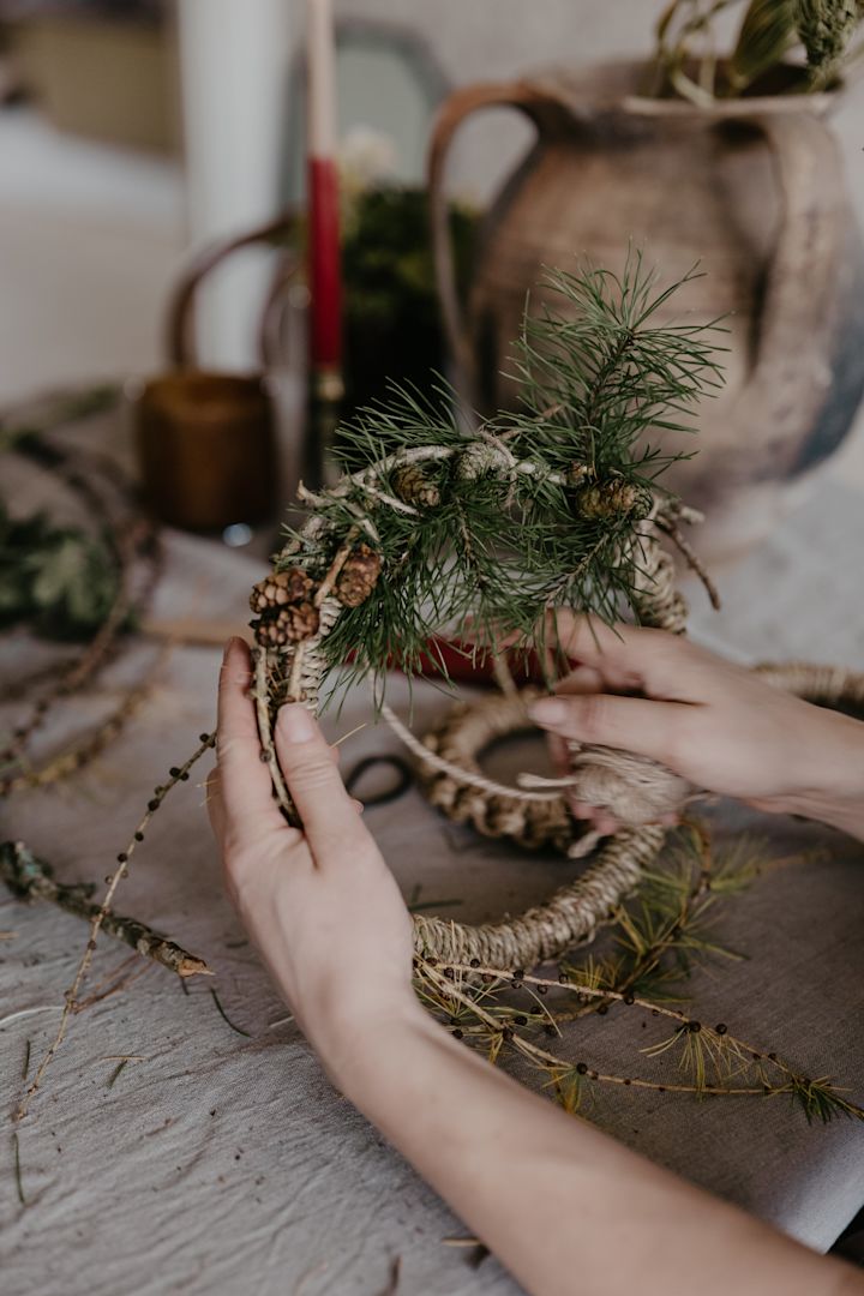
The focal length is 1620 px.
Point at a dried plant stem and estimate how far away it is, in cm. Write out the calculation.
Pixel: (107, 910)
Opposite edges: (18, 1117), (202, 733)
Span in pixels = sqrt((202 - 18)^2 + (1117 - 733)^2) = 426 px
True span ≈ 16.8 cm
Depth = focal length * true span / span in pixels = 1620 * 16.8 / 426 = 63.9 cm
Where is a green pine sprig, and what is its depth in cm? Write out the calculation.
Pixel: (538, 505)
Opposite edges: (328, 658), (697, 273)
Span in pixels = sqrt((697 - 328)^2 + (658 - 273)^2) = 533 px
True span ≈ 21.4 cm
Depth = focal length * true span / span in pixels = 1620 * 21.4 / 533 = 65.0 cm
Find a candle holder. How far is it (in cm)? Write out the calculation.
Pixel: (213, 412)
Opposite edges: (195, 529), (241, 237)
Span in pixels = sqrt((241 - 195)^2 + (529 - 237)^2) = 296 px
True span ≈ 19.0 cm
Depth = focal length * true span / span in pixels = 1620 * 19.0 / 296 = 104.0 cm
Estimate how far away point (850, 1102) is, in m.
0.624
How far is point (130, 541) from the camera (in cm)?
100.9
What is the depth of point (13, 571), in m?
0.929
